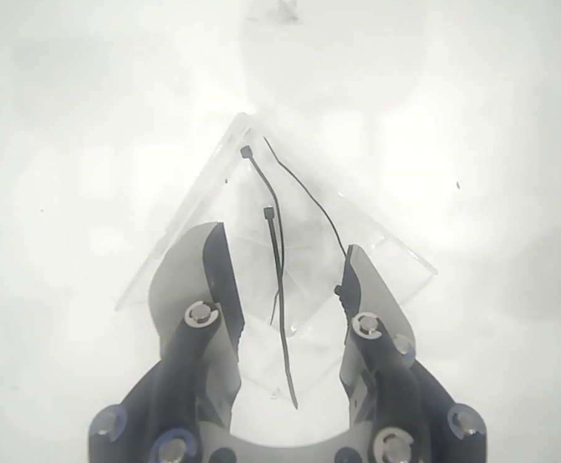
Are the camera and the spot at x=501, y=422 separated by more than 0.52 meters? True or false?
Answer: False.
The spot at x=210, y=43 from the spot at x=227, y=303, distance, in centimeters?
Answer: Roughly 10.3 centimeters.
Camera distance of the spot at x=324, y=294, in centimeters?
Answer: Roughly 16.5 centimeters.
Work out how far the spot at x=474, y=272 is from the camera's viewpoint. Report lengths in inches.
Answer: Roughly 6.3 inches.
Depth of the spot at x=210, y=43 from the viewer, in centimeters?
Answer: Roughly 12.4 centimeters.
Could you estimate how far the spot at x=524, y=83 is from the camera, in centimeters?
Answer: Roughly 12.6 centimeters.
